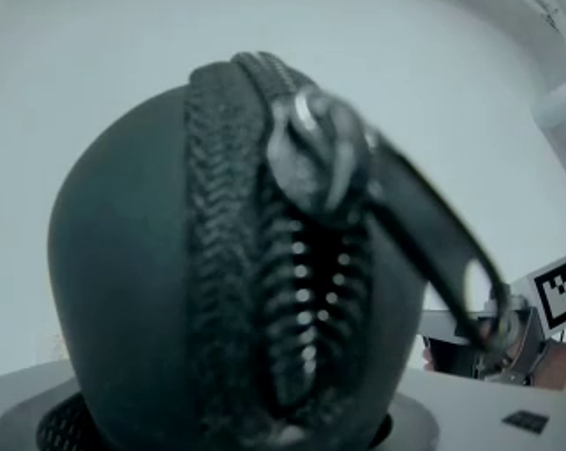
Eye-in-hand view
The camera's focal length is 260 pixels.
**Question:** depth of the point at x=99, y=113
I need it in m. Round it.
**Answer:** Roughly 0.67 metres.

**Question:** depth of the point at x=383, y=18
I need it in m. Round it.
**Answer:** Roughly 1.03 metres.

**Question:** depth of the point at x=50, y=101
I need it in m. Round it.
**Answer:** Roughly 0.64 metres.

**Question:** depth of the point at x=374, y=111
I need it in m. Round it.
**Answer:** Roughly 0.87 metres.

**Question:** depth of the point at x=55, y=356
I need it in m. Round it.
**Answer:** Roughly 0.45 metres.

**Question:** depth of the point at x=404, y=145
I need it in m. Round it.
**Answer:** Roughly 0.87 metres.

